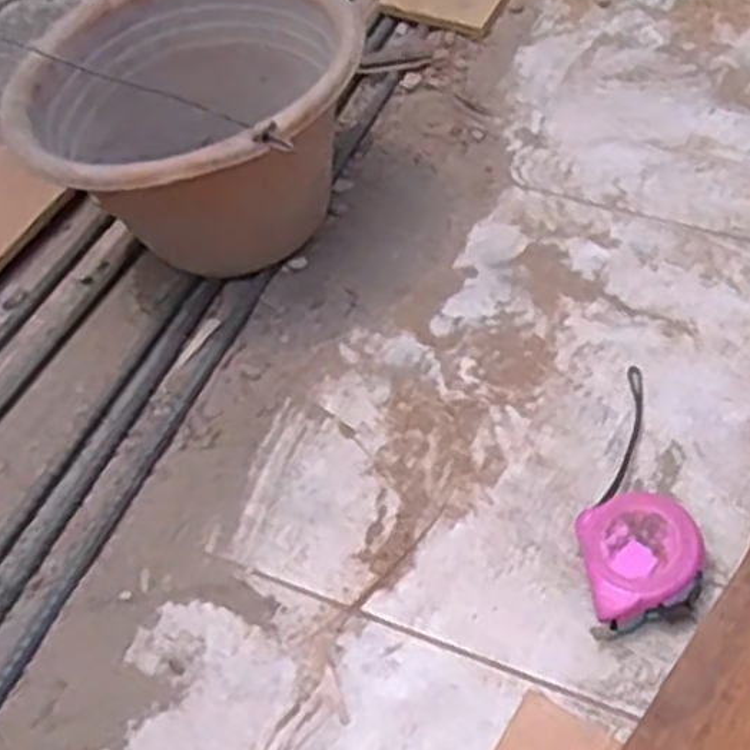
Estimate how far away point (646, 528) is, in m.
0.680
